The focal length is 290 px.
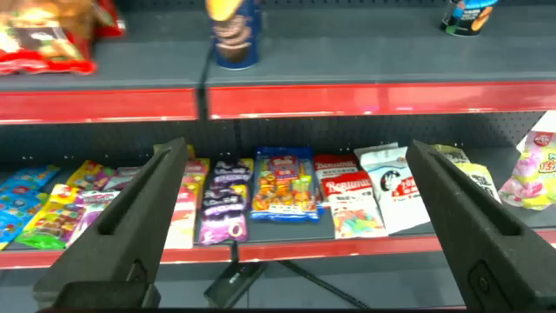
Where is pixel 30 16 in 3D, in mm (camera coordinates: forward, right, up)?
(364, -318, 187)

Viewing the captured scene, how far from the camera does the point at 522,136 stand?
0.876 meters

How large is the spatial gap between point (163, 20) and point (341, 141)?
551 mm

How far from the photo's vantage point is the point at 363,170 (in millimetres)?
764

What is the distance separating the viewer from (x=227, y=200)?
71.7 centimetres

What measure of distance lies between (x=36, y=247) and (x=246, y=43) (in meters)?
0.738

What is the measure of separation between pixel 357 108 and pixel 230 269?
0.781 metres

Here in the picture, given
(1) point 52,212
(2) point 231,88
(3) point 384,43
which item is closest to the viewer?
(2) point 231,88

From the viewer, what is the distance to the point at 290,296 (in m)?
0.958

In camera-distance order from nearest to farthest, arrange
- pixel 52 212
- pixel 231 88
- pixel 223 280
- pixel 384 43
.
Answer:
1. pixel 231 88
2. pixel 384 43
3. pixel 52 212
4. pixel 223 280

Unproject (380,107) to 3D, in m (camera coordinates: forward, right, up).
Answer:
(0.375, 0.135, 0.072)

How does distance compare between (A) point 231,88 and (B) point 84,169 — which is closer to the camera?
(A) point 231,88

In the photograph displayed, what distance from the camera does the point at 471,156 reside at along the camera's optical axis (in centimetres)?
86.0

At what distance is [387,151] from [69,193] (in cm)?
87.1

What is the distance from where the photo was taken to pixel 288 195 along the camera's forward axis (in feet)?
2.319

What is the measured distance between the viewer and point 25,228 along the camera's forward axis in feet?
2.334

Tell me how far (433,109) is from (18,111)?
546 mm

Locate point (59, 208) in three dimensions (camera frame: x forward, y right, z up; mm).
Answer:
(739, -571, -120)

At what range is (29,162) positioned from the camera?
849 mm

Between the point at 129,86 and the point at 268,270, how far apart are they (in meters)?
0.822

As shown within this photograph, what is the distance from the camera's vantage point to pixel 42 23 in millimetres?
366

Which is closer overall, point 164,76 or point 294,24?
point 164,76

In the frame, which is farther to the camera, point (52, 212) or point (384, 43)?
point (52, 212)
